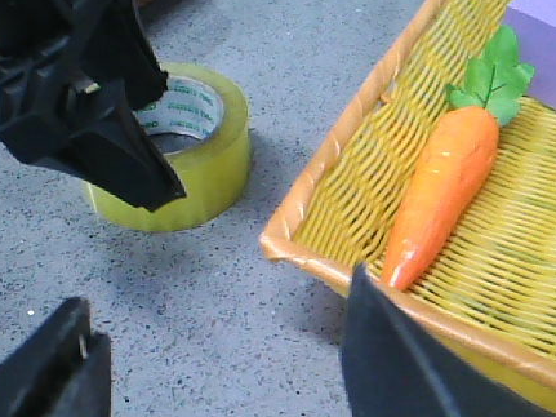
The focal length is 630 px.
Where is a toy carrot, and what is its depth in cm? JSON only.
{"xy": [454, 163], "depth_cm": 35.3}
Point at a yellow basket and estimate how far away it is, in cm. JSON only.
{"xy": [524, 292], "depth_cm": 32.8}
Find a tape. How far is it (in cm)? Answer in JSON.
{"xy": [203, 107], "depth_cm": 41.8}
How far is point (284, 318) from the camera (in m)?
0.331
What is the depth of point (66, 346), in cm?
9.2
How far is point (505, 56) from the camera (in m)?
0.391
